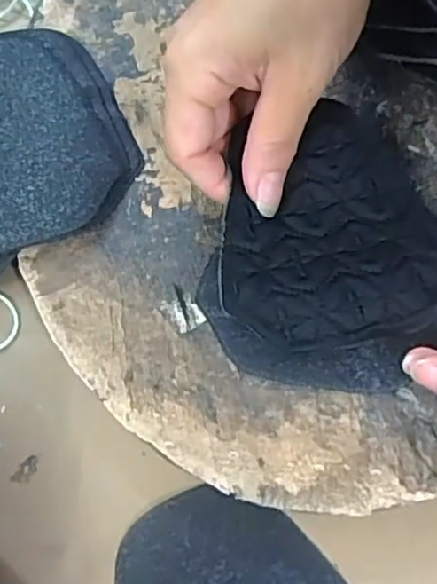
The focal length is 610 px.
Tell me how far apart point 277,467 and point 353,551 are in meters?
0.042

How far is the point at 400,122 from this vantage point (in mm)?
286

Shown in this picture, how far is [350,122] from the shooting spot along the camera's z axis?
26.1 centimetres

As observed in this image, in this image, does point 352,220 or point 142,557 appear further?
point 352,220

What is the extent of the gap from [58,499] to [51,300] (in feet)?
0.248

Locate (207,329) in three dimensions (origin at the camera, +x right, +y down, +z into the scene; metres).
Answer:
(-0.005, 0.014, 0.250)

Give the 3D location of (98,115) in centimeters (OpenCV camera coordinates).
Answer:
(-5.6, -8.2, 27.3)

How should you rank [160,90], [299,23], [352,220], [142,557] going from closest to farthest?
[299,23] < [142,557] < [352,220] < [160,90]

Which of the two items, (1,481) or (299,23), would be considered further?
(1,481)

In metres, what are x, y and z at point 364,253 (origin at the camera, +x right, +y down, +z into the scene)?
(0.060, -0.017, 0.253)

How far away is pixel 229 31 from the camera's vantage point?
211mm

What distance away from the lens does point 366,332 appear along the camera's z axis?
246 millimetres

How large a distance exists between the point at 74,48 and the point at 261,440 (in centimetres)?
20.2

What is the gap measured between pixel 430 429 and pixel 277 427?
5.7 cm

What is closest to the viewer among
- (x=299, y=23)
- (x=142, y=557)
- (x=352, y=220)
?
(x=299, y=23)

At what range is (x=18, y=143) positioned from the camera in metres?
0.265

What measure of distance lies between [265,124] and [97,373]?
0.387 ft

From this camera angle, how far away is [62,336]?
0.808 ft

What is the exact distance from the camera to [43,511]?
0.791 feet

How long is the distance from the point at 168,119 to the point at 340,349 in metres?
0.113

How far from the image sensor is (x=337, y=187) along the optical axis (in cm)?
26.2

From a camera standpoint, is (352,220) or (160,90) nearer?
(352,220)

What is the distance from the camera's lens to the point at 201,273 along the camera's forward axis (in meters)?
0.258
